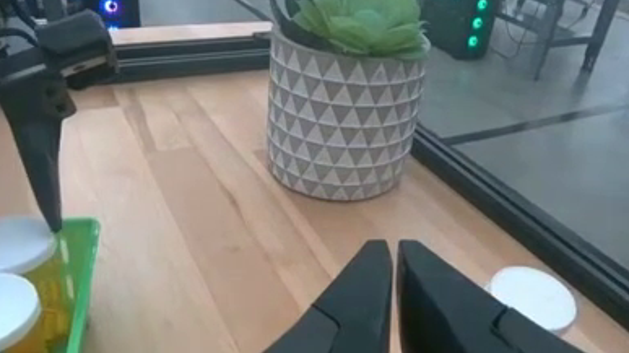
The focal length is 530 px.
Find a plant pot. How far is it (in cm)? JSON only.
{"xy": [343, 100], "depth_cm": 39.9}
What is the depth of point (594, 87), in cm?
351.8
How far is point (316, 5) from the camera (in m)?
0.393
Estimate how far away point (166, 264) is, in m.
0.361
